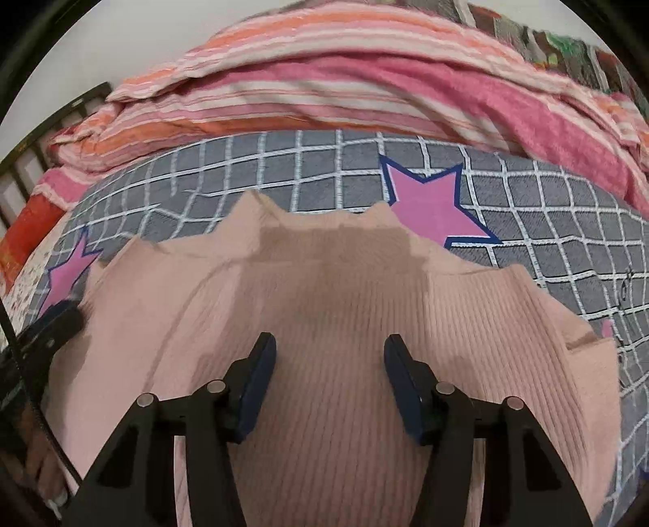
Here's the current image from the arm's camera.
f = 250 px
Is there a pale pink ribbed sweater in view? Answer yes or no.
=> yes
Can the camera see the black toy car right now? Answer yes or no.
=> no
